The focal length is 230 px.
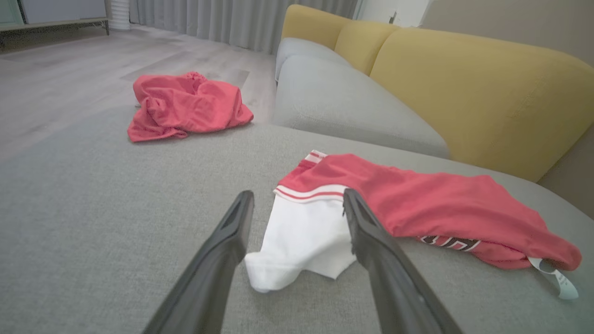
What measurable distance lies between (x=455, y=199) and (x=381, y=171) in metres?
0.098

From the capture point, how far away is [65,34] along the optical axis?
1.925 m

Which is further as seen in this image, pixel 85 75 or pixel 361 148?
pixel 85 75

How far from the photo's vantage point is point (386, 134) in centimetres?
67.4

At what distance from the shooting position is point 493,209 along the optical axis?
0.259 meters

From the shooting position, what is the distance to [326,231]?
0.641 feet

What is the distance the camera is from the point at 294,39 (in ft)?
7.537

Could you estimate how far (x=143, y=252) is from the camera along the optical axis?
180 mm

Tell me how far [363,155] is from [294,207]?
0.217 metres

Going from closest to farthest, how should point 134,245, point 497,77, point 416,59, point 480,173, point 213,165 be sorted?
point 134,245 → point 213,165 → point 480,173 → point 497,77 → point 416,59

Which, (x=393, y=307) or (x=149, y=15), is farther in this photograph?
(x=149, y=15)

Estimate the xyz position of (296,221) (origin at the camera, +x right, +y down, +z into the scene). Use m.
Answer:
(0.000, 0.043, 0.219)

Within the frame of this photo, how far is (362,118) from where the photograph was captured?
0.684 m

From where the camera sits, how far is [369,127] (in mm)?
668

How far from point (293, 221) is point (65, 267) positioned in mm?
181

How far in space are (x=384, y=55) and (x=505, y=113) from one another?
38.33 inches

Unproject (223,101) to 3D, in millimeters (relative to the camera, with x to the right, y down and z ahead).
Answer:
(-122, -127, 379)

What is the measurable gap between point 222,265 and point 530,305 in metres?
0.321

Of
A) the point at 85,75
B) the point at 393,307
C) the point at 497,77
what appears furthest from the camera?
the point at 85,75

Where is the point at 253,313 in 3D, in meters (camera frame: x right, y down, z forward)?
(-0.032, 0.101, 0.164)

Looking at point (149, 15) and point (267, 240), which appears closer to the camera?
point (267, 240)

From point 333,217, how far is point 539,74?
783 millimetres

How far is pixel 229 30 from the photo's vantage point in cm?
318.7
